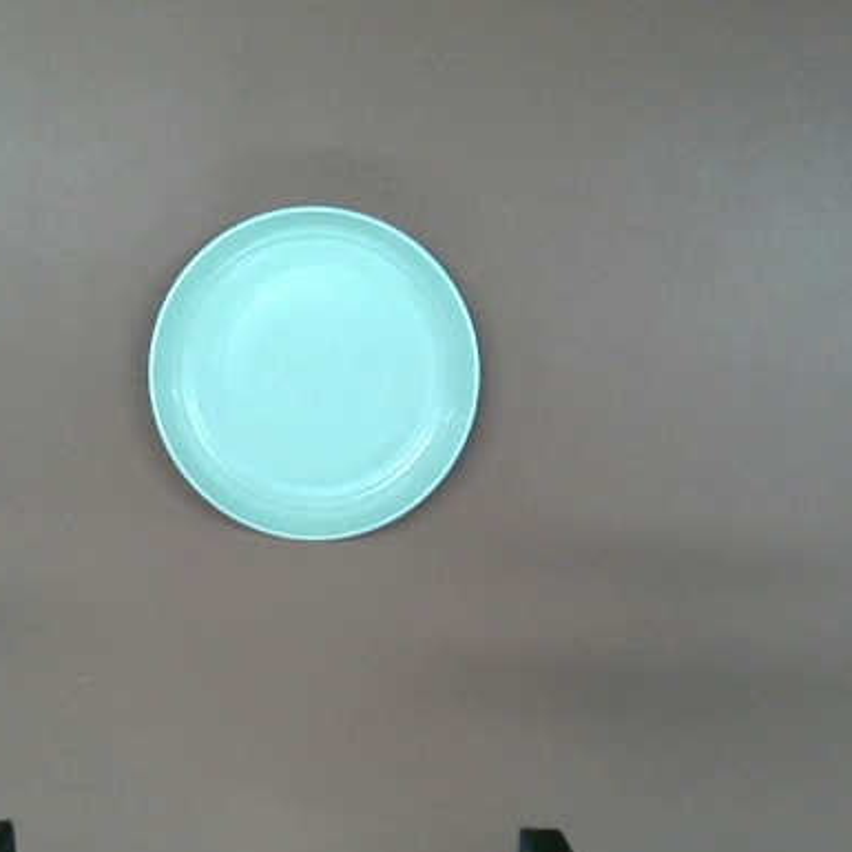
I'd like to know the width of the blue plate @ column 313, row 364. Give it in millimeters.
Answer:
198mm.
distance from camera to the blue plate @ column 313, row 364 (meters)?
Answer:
0.534m.
